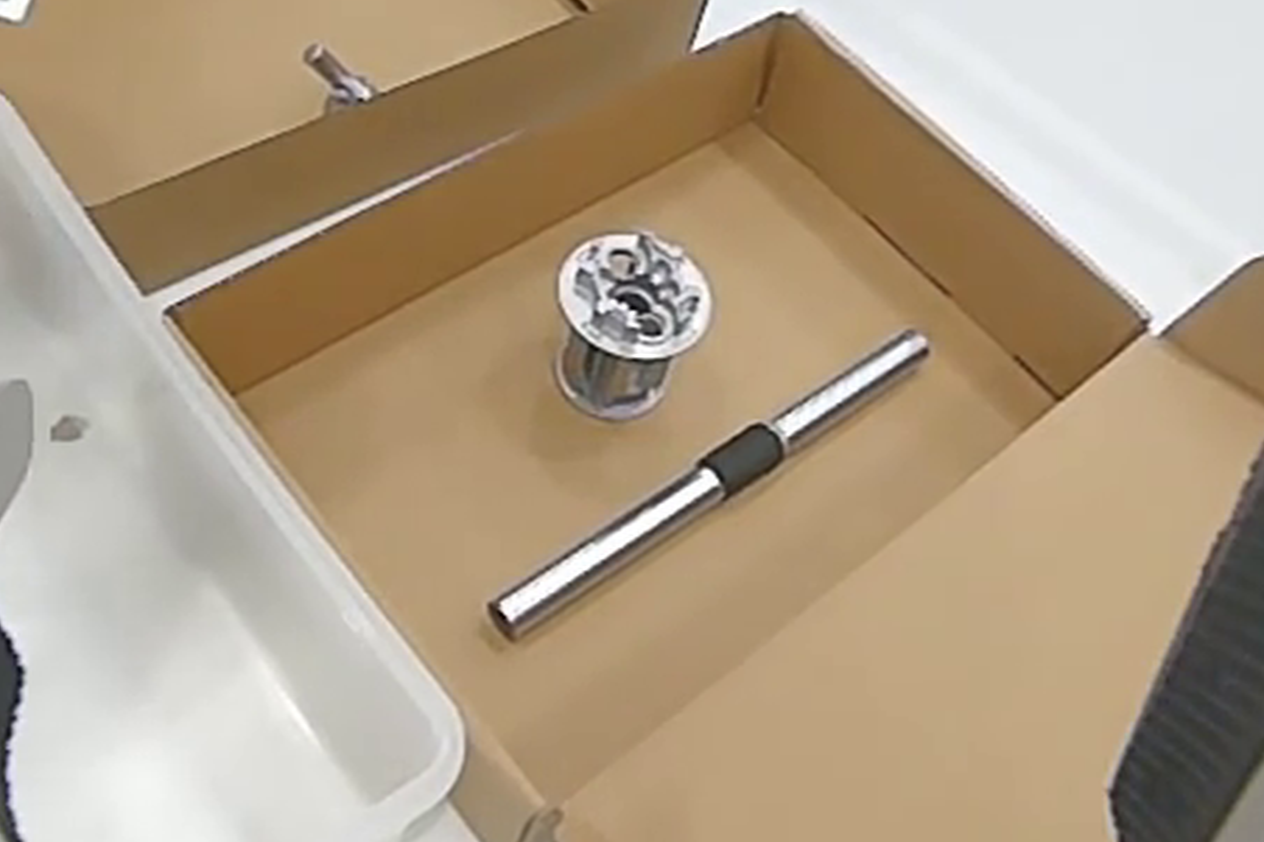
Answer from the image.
Would pulling the white tray @ x=225, y=622 to the left bring it closer to the centre of the photo? -> No.
Suppose a sheet of paper hides the photo's left half. Would most of the white tray @ x=225, y=622 be hidden? -> Yes.
